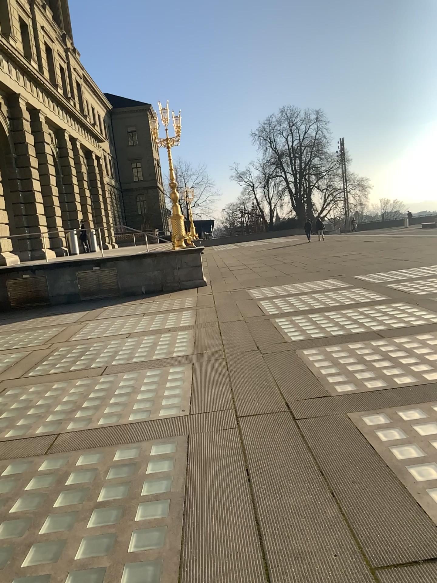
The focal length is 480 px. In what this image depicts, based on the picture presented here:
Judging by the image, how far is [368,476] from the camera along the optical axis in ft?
9.23

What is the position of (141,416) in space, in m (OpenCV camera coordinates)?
(-0.66, 1.14, 4.20)

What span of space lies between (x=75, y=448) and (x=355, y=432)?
80.8 inches

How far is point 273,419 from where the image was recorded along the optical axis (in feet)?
12.5

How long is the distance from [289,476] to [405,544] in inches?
33.4

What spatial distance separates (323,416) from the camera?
373 cm

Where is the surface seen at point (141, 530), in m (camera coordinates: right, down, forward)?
(-0.41, 1.31, 2.58)

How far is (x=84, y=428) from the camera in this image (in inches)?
158

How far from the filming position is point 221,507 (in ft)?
8.80

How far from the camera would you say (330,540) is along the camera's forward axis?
2.32 m

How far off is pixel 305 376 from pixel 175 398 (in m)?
1.27

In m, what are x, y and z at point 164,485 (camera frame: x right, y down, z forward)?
(-0.34, 1.25, 3.03)

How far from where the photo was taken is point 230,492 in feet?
9.29

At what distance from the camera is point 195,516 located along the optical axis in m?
2.63

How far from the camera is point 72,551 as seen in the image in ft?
8.09
